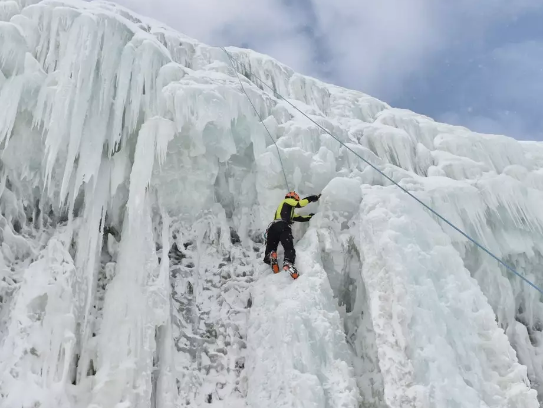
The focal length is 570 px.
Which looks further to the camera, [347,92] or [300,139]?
[347,92]

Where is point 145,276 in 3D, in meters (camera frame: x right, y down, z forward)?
(-1.54, 0.88, 6.91)

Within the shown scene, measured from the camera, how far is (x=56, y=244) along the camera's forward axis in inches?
267

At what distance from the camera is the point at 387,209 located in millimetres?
7333

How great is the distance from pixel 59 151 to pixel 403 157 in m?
5.07

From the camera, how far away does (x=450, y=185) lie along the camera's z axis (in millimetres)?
8118

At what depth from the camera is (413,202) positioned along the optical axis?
7674 mm

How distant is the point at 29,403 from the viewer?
5.69 m

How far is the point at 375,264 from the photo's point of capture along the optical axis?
6872 millimetres

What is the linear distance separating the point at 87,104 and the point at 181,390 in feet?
12.4

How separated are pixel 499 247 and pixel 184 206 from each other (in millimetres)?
4516

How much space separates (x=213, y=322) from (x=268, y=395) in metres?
1.52

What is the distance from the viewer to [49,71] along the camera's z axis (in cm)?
738

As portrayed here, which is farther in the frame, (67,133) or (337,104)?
(337,104)

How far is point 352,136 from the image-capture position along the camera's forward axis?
29.4 ft

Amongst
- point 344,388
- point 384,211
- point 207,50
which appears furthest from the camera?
point 207,50

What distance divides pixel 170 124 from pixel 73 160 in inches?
50.6

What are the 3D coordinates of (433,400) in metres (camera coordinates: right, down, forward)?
(1.61, 1.95, 5.68)

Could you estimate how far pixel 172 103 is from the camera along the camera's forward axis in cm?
753

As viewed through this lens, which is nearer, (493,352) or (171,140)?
(493,352)

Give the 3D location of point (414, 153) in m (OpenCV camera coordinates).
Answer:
(2.31, -0.82, 9.17)

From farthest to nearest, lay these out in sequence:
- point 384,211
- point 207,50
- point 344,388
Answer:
point 207,50
point 384,211
point 344,388

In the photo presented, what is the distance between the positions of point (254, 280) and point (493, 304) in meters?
3.35
